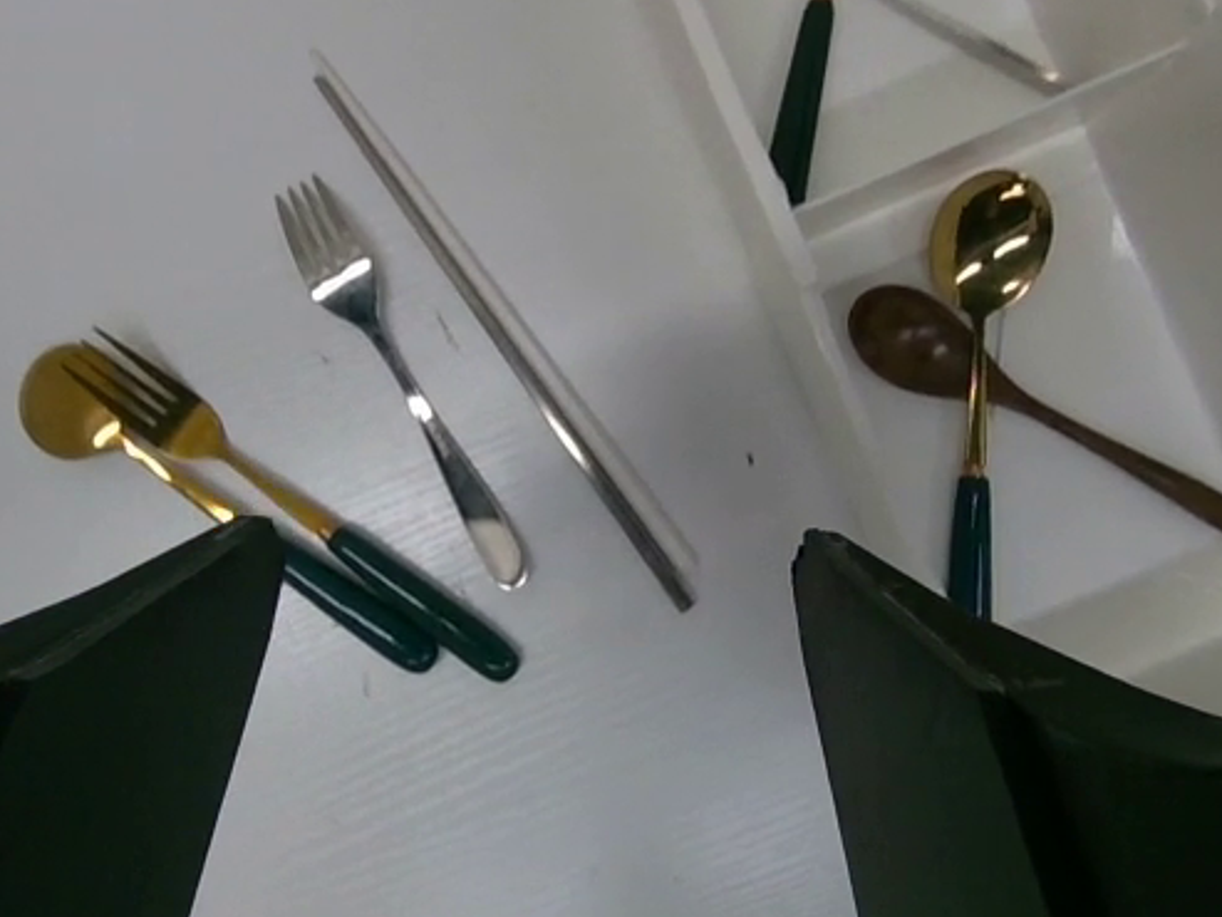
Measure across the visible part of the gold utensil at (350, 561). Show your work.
Real size ≈ 19.1 cm
Endpoints: (84, 352), (501, 680)
Apparent size = √((501 - 84)² + (680 - 352)²) = 531 px
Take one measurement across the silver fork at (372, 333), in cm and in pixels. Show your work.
Real size ≈ 16.2 cm
Endpoints: (298, 187), (502, 587)
Apparent size = √((502 - 298)² + (587 - 187)²) = 449 px
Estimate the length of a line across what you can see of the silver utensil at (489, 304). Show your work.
Real size ≈ 23.8 cm
Endpoints: (313, 56), (696, 596)
Apparent size = √((696 - 313)² + (596 - 56)²) = 662 px
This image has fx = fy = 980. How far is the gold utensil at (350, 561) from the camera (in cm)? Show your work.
Depth = focal length · real size / apparent size = 980 · 19.1 / 531 = 35.3 cm
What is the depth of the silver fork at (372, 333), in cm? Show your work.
Depth = focal length · real size / apparent size = 980 · 16.2 / 449 = 35.4 cm
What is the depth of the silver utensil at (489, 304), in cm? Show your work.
Depth = focal length · real size / apparent size = 980 · 23.8 / 662 = 35.2 cm
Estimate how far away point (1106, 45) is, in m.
0.304
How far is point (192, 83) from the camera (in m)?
0.354
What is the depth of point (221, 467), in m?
0.354
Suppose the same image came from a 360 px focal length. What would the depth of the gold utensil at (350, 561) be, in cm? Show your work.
Depth = focal length · real size / apparent size = 360 · 19.1 / 531 = 12.9 cm
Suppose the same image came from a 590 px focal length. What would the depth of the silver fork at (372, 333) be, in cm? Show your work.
Depth = focal length · real size / apparent size = 590 · 16.2 / 449 = 21.3 cm
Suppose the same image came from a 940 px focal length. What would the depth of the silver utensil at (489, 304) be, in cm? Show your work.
Depth = focal length · real size / apparent size = 940 · 23.8 / 662 = 33.8 cm
